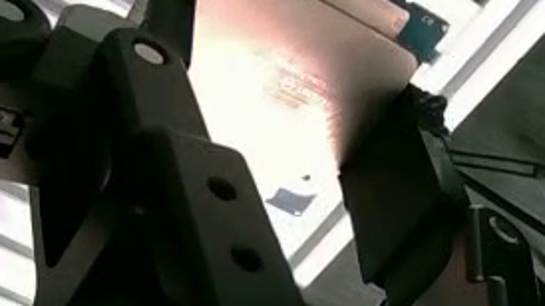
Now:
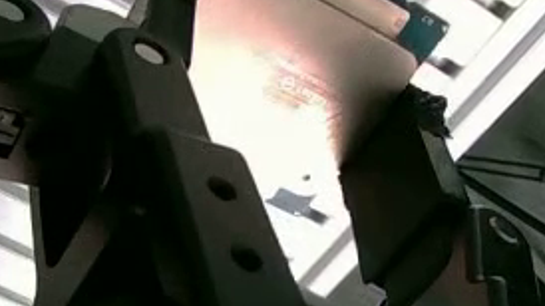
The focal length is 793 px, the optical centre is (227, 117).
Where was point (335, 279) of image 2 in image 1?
[315, 269]
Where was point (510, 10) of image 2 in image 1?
out of view
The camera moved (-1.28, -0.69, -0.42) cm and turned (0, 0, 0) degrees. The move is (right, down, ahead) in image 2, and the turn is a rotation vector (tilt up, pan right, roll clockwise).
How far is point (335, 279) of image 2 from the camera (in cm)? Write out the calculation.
Match in image 1: (315, 269)
Lens distortion: small
With the camera's turn undone = (315, 269) rotated by (0, 0, 0) degrees = (315, 269)
Parallax in x = 315 − 335 = -20 px
Pixels from centre = 315 − 227 = 88 px
Depth = (focal length × move right − pixels from centre × move ahead) ÷ parallax = (793 × (-1.28) − 88 × (-0.42)) ÷ (-20) = (-1015.04 − (-36.96)) ÷ (-20) = -978.08 ÷ (-20) = 48.9 cm
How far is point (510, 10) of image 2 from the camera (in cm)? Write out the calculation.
Match in image 1: out of view, so can't triangulate
Estimated depth ≈ 40.1 cm
